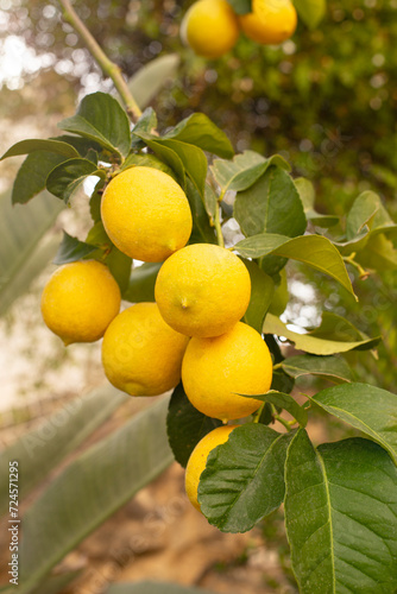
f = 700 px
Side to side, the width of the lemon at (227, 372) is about 6 cm.
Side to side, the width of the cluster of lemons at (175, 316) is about 18 cm.
